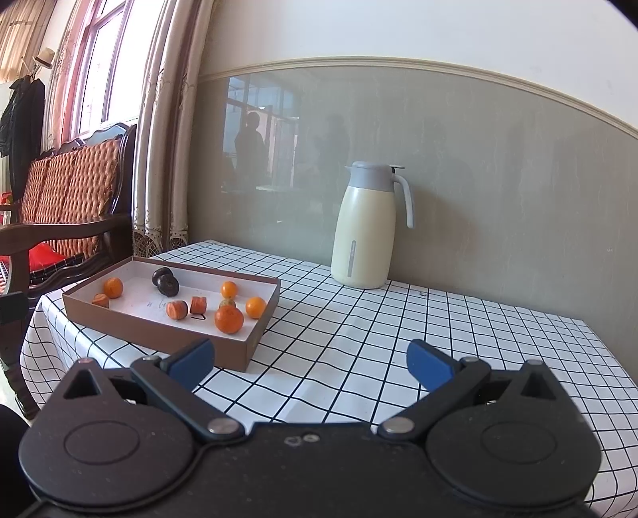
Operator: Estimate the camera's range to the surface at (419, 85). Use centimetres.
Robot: Depth: 59.9 cm.
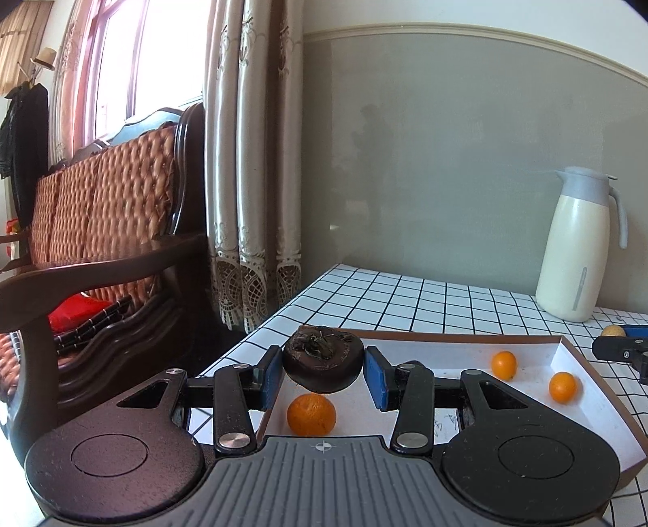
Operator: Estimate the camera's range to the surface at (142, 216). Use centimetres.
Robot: Depth: 66.1 cm.
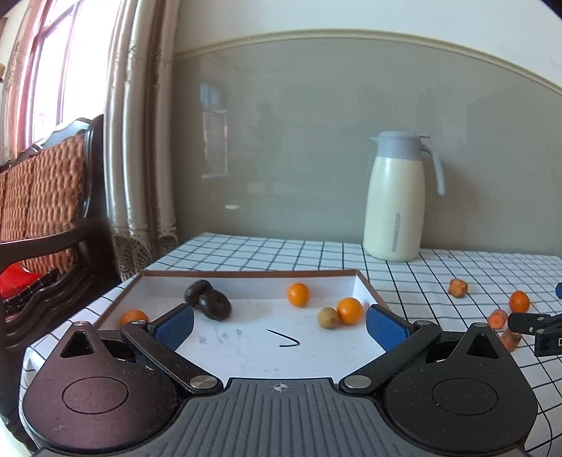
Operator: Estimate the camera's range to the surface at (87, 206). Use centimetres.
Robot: Depth: 63.5 cm.
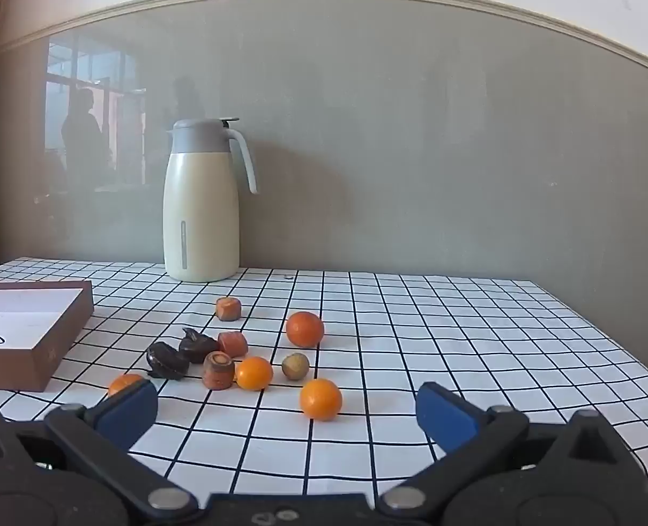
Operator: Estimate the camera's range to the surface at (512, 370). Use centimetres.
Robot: Depth: 40.3 cm.
